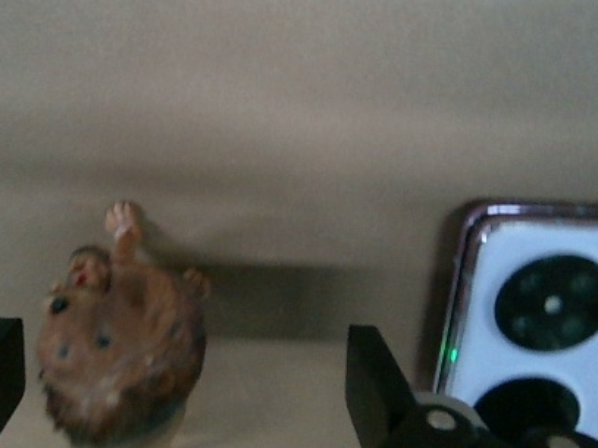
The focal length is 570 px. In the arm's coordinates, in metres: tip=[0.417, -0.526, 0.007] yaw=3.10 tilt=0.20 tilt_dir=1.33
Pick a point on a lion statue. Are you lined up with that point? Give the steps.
Lion statue: at (119, 351)
Where the gripper would land: (186, 359)
Gap right in the image ≈ -0.009 m
Gap up in the image ≈ 0.031 m
Image right, in the arm's axes = (cos(yaw), sin(yaw)) = (cos(3.10), sin(3.10)) = (-0.999, 0.042)
Image up, in the arm's axes = (-sin(yaw), cos(yaw)) = (-0.042, -0.999)
Move = gap right × image right + gap up × image up = -0.009 × (-0.999, 0.042) + 0.031 × (-0.042, -0.999) = (0.008, -0.031) m
New position = tip + move = (0.417, -0.526) + (0.008, -0.031) = (0.425, -0.557) m
Distance to move = √(0.008² + (-0.031)²) = 0.032 m
Lined up (within 0.02 m)? 0.032 ≥ 0.02, so no
